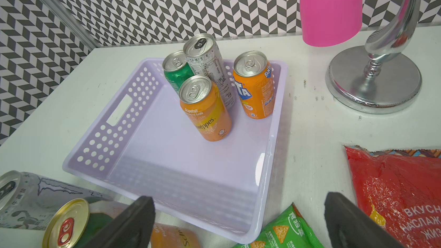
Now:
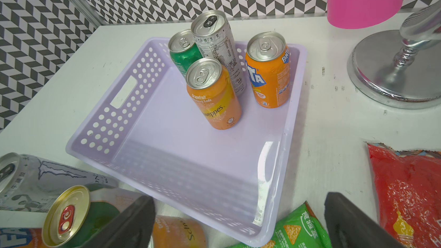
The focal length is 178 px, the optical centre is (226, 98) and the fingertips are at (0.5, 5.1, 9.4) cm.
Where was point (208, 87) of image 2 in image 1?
[199, 101]
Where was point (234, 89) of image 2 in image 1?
[224, 103]
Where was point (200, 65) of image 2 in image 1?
[192, 82]
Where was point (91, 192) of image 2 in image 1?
[90, 204]
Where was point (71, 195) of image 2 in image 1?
[71, 209]
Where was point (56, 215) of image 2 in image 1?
[56, 227]
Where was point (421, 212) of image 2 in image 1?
[391, 204]
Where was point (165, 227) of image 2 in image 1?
[162, 232]
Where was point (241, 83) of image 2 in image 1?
[230, 97]
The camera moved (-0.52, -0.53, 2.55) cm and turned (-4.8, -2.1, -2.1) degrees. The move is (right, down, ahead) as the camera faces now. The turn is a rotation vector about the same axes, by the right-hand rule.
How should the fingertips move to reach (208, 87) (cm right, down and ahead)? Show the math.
Match in image 1: (199, 101)
Lens distortion: small
With the camera's turn undone = (199, 101) rotated by (4.8, 2.1, 2.1) degrees = (206, 85)
Shift in x = 206 − 208 = -2 px, too small to triangulate
Estimated depth ≈ 23.8 cm
Right of the camera = (x − centre x) × depth ÷ focal length = (208 − 226) × 23.8 ÷ 178 = -2.4 cm
Down from the camera = (y − centre y) × depth ÷ focal length = (87 − 98) × 23.8 ÷ 178 = -1.5 cm
Offset = (right, down, depth) − fingertips = (-2.4, -1.5, 23.8) − (0.5, 5.1, 9.4) = (-2.9, -6.6, 14.4) cm
Is that point where the fingertips would close? no
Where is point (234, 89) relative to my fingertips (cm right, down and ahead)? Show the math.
Match in image 1: (224, 103)
Lens distortion: small
With the camera's turn undone = (224, 103) rotated by (4.8, 2.1, 2.1) degrees = (231, 88)
Shift in x = 231 − 234 = -3 px, too small to triangulate
Estimated depth ≈ 33.4 cm
Right of the camera = (x − centre x) × depth ÷ focal length = (234 − 226) × 33.4 ÷ 178 = 1.5 cm
Down from the camera = (y − centre y) × depth ÷ focal length = (89 − 98) × 33.4 ÷ 178 = -1.7 cm
Offset = (right, down, depth) − fingertips = (1.5, -1.7, 33.4) − (0.5, 5.1, 9.4) = (1.0, -6.8, 24.0) cm
Is that point where the fingertips would close? no
